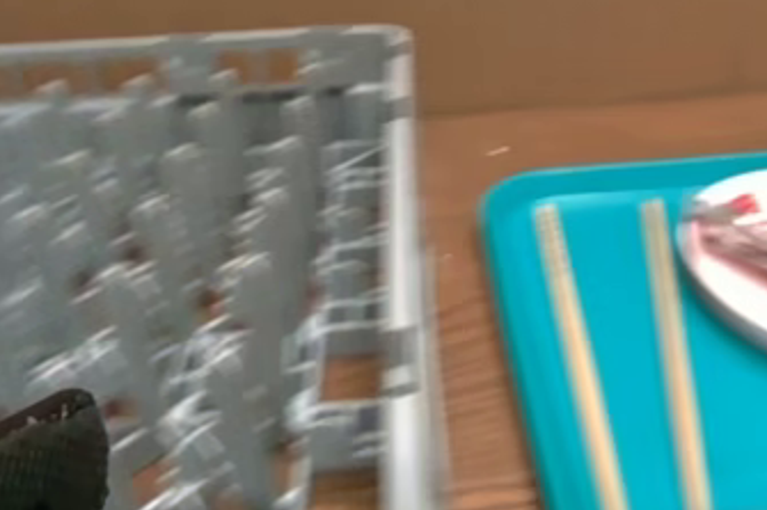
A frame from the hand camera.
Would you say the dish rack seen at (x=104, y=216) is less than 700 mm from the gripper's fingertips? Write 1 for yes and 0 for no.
1
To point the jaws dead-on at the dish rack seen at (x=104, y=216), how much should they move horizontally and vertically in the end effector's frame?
202 mm left and 135 mm down
